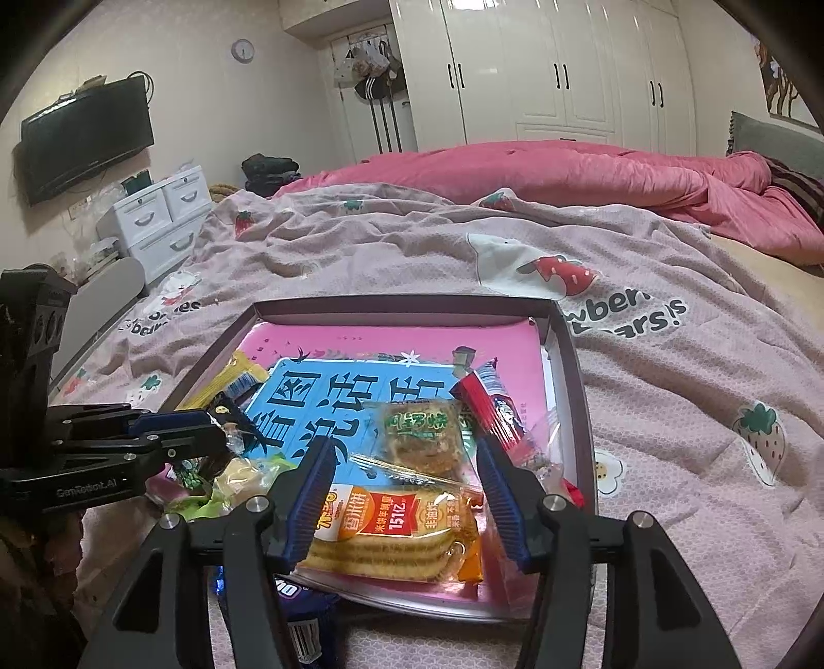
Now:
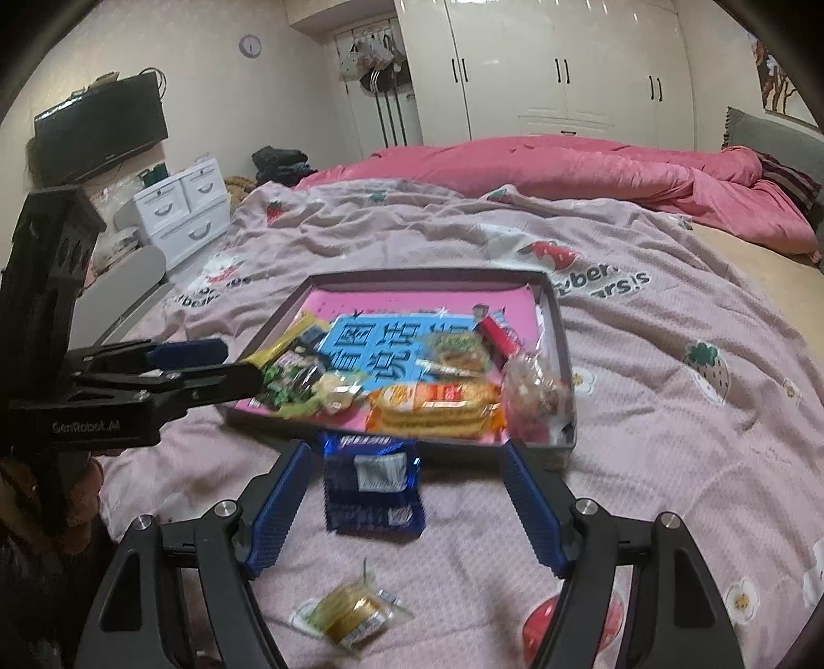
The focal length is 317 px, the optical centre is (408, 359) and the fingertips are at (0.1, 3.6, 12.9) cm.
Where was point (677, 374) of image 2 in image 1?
[729, 450]
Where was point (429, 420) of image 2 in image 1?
[364, 555]
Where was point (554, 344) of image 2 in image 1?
[568, 411]
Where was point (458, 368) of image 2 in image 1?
[416, 471]
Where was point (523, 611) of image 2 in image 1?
out of view
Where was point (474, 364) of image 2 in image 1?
[442, 462]
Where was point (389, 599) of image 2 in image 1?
out of view
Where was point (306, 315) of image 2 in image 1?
[237, 360]
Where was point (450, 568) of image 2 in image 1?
out of view
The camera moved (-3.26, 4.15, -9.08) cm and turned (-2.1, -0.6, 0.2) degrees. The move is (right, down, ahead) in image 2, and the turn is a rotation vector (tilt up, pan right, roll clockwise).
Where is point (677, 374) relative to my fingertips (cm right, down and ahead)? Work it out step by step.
In image 1: (729, 450)
Lens distortion: too large to triangulate
Depth by eye ≈ 21.0 cm
Right of the camera ≈ 24.6 cm
Down from the camera ≈ 1.3 cm
From the fingertips = (right, down, depth) - fingertips = (24.6, 1.3, 21.0) - (0.1, 3.6, 12.9) = (24.5, -2.3, 8.1) cm
Between the fingers? no
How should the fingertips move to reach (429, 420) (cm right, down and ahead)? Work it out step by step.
In image 1: (364, 555)
Lens distortion: too large to triangulate
Depth by eye ≈ 21.5 cm
Right of the camera = (x - centre x) · depth / focal length = (429 - 408) · 21.5 / 317 = 1.4 cm
Down from the camera = (y - centre y) · depth / focal length = (420 - 359) · 21.5 / 317 = 4.1 cm
From the fingertips = (right, down, depth) - fingertips = (1.4, 4.1, 21.5) - (0.1, 3.6, 12.9) = (1.3, 0.5, 8.6) cm
Between the fingers? no
